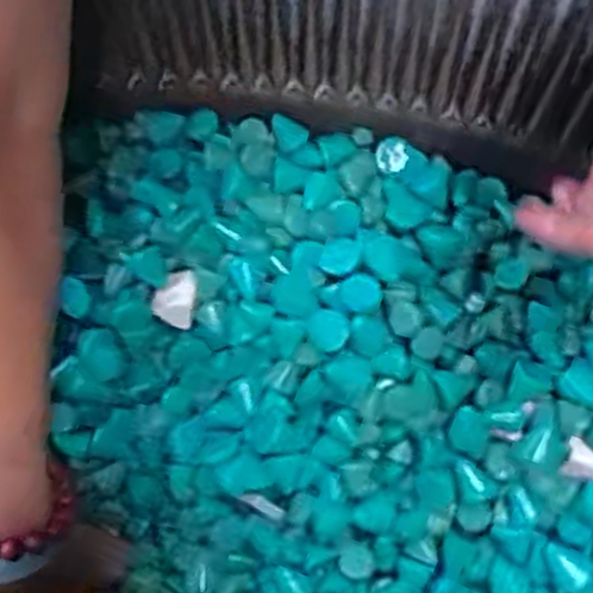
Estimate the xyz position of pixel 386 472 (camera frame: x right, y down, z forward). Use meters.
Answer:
(0.042, 0.083, 0.435)

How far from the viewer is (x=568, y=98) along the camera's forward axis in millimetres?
413

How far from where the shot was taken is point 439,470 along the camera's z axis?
429 mm

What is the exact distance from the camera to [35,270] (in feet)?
1.02

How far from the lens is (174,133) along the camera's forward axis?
1.532 feet

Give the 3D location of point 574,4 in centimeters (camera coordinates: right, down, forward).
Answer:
(10.9, -11.5, 36.5)

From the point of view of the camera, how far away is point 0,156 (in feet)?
0.89

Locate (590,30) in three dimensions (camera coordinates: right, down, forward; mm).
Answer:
(118, -107, 374)

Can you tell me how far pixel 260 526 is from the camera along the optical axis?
0.44 m

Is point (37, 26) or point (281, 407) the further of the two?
point (281, 407)

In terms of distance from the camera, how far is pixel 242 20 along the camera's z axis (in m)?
0.42

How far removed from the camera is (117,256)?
442 millimetres

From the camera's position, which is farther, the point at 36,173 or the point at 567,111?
the point at 567,111

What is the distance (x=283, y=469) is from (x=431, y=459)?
0.07 m

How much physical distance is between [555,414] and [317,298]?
0.402 feet

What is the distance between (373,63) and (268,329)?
13.5 centimetres

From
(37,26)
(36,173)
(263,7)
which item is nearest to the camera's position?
(37,26)

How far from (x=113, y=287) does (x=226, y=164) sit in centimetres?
8.4

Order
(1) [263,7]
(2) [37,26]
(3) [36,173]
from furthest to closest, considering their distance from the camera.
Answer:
(1) [263,7]
(3) [36,173]
(2) [37,26]

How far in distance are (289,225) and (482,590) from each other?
7.65 inches

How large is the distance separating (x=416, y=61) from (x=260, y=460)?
200 millimetres

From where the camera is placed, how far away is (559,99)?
0.42 m

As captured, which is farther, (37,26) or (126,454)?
(126,454)
